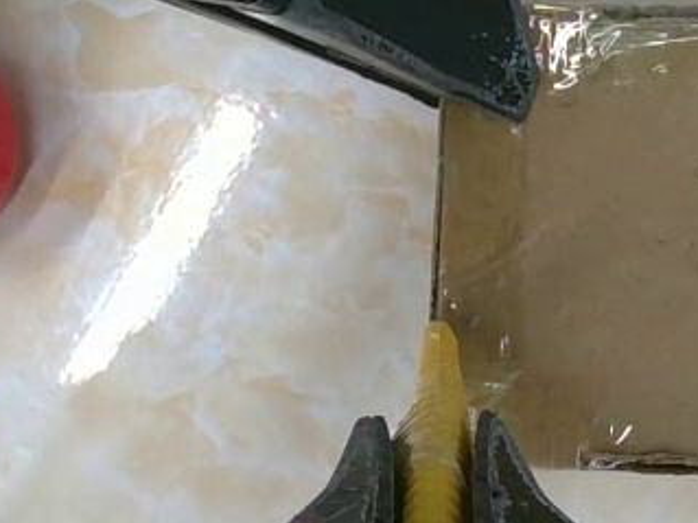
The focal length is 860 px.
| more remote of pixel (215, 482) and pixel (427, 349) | pixel (215, 482) |
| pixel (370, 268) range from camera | 27.3cm |
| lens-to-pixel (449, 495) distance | 11.4cm |
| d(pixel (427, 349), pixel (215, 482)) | 14.1cm |
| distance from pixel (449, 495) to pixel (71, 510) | 21.8cm |
